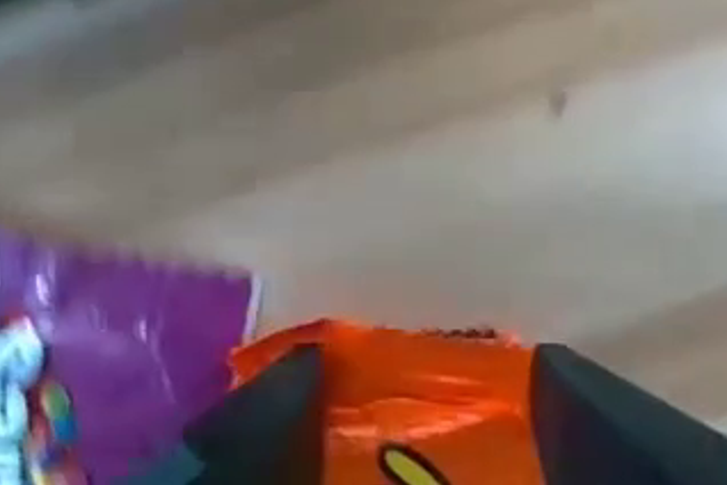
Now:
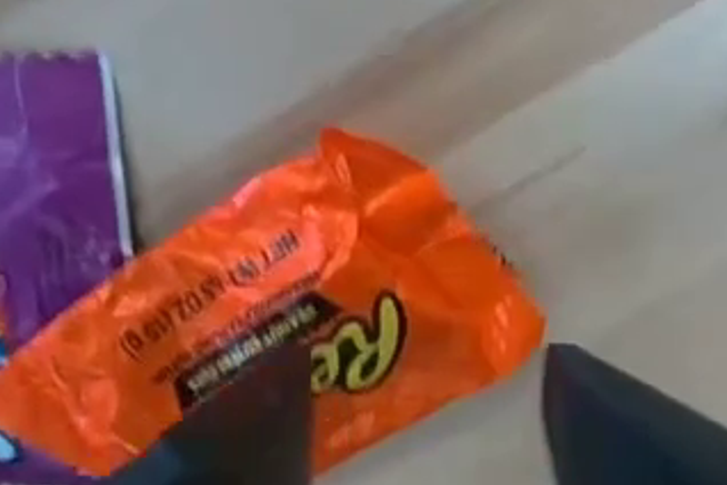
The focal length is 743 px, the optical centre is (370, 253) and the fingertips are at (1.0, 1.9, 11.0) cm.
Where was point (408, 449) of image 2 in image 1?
out of view
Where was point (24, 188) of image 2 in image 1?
[139, 395]
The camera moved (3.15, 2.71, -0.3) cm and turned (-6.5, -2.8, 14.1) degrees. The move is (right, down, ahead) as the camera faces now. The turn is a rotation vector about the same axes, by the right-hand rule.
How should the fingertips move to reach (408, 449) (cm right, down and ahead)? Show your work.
In image 1: out of view, so can't triangulate
Depth by eye ≈ 14.5 cm
Right of the camera = (x − centre x) × depth / focal length = (408 − 370) × 14.5 / 743 = 0.7 cm
Down from the camera = (y − centre y) × depth / focal length = (449 − 253) × 14.5 / 743 = 3.8 cm
From the fingertips = (right, down, depth) − fingertips = (0.7, 3.8, 14.5) − (1.0, 1.9, 11.0) = (-0.3, 1.9, 3.5) cm
Between the fingers? no
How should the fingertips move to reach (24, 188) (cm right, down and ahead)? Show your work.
In image 1: (139, 395)
Lens distortion: small
Without the rotation = (139, 395) rotated by (6.5, 2.8, -14.1) degrees = (212, 354)
Shift in x = 212 − 24 = 188 px
Pixels from centre = 212 − 370 = -158 px
Depth = (focal length × move right − pixels from centre × move ahead) / shift = (743 × 3.15 − (-158) × (-0.3)) / 188 = (2340.45 − 47.4) / 188 = 2293.05 / 188 = 12.2 cm
Right of the camera = (x − centre x) × depth / focal length = (24 − 370) × 12.2 / 743 = -5.7 cm
Down from the camera = (y − centre y) × depth / focal length = (188 − 253) × 12.2 / 743 = -1.1 cm
From the fingertips = (right, down, depth) − fingertips = (-5.7, -1.1, 12.2) − (1.0, 1.9, 11.0) = (-6.7, -3.0, 1.2) cm
Between the fingers? no
